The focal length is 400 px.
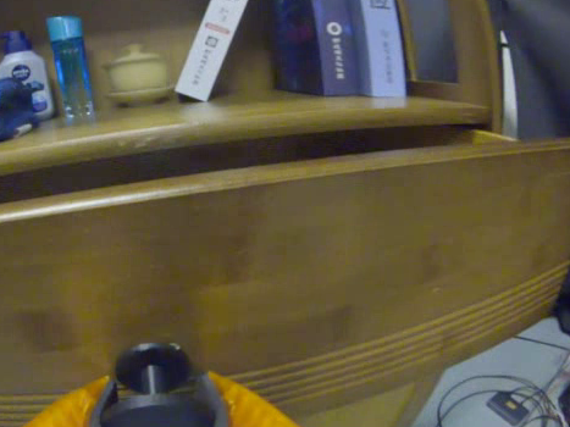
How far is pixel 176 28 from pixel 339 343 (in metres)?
0.497

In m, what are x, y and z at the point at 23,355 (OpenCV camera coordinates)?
(-0.095, 0.063, 0.118)

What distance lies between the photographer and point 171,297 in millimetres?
132

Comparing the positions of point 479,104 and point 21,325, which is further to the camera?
point 479,104

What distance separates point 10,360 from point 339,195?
0.144m

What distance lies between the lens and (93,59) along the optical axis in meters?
0.450

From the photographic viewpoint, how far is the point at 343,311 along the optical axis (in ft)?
0.531

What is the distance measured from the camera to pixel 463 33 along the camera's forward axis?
267 millimetres

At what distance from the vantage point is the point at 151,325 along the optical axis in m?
0.133

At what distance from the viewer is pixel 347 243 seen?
5.99 inches

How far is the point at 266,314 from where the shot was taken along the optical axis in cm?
14.8

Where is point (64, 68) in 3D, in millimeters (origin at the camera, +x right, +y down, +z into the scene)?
(-235, -194, 373)

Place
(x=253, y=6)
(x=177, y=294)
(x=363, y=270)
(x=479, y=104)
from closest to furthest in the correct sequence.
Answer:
1. (x=177, y=294)
2. (x=363, y=270)
3. (x=479, y=104)
4. (x=253, y=6)

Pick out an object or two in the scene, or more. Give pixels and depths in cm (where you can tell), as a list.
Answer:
- clear blue bottle (70, 65)
- small lidded pot (140, 73): 38.8 cm
- blue cap (23, 73)
- white book (227, 7): 33.9 cm
- shelf (150, 133): 19.0 cm
- drawer (150, 264): 12.6 cm

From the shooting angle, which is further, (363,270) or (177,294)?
(363,270)

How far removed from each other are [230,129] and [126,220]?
10.2 cm

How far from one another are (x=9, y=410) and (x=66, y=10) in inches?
20.99

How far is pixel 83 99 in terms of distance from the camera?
1.315 ft
